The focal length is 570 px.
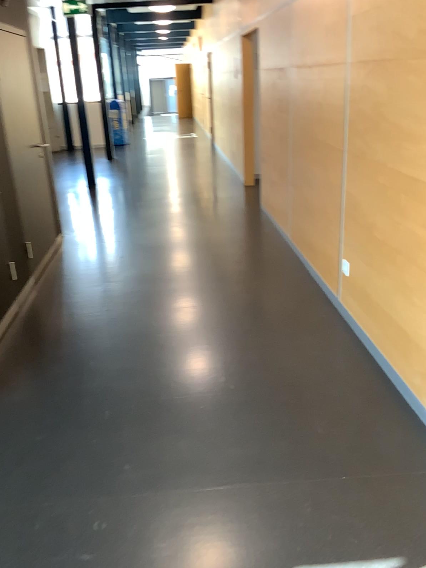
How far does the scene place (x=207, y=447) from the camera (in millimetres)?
2493

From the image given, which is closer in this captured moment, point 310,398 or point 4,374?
point 310,398

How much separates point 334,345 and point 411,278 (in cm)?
92

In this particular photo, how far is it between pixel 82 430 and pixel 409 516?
145cm

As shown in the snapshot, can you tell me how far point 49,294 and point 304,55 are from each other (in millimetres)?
2543

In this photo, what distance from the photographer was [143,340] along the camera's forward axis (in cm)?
354

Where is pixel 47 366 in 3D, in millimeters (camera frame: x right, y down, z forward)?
(-958, 478, 3260)

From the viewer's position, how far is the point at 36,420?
108 inches

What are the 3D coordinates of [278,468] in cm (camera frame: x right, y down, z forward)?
(27, 76, 234)

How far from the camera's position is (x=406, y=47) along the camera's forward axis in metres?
2.39

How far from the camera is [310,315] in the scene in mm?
3778

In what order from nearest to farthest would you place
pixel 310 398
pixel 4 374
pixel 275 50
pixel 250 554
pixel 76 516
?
1. pixel 250 554
2. pixel 76 516
3. pixel 310 398
4. pixel 4 374
5. pixel 275 50

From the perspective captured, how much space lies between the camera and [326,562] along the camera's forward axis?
73.9 inches

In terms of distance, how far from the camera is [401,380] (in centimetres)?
276

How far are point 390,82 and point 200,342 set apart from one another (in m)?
1.77

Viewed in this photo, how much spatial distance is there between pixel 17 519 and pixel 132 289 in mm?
2427

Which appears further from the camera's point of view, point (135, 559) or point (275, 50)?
point (275, 50)

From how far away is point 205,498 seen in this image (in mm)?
2187

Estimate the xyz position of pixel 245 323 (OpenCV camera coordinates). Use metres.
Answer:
(0.21, 0.26, 3.70)

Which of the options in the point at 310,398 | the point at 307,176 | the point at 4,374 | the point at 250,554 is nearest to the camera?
the point at 250,554

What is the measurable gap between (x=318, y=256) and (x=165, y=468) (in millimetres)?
2168

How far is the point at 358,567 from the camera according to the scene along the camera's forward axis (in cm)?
185

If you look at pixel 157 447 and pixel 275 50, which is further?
pixel 275 50
